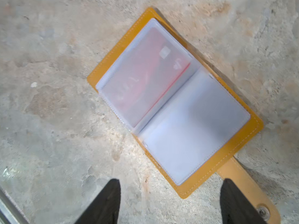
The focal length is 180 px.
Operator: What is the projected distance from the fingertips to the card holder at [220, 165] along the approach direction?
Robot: That'd be 60 millimeters.
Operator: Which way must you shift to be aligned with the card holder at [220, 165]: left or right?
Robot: Looks like right.
